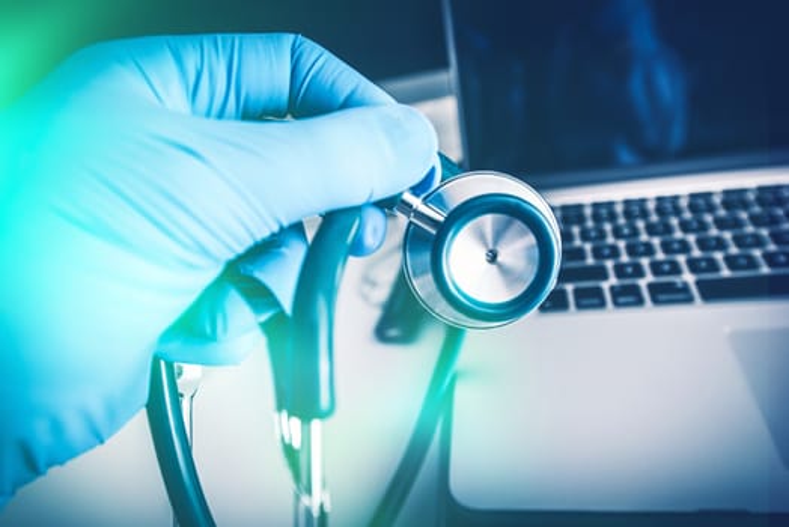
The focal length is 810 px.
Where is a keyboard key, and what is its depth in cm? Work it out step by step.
Location: (583, 273)
Endpoints: (559, 274), (607, 271)
Span in pixels = sqrt((607 - 559)^2 + (274 - 271)^2) = 48 px
Real span ≈ 2.2 cm
Depth = focal length * real span / span in pixels = 810 * 2.2 / 48 = 37.1 cm
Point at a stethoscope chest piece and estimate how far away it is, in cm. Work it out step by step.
Location: (481, 249)
Endpoints: (404, 241), (559, 258)
Span in pixels = sqrt((559 - 404)^2 + (258 - 241)^2) = 156 px
Real span ≈ 5.0 cm
Depth = focal length * real span / span in pixels = 810 * 5.0 / 156 = 26.0 cm
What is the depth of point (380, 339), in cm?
36.4
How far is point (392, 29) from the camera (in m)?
0.434
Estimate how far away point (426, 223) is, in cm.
27.0
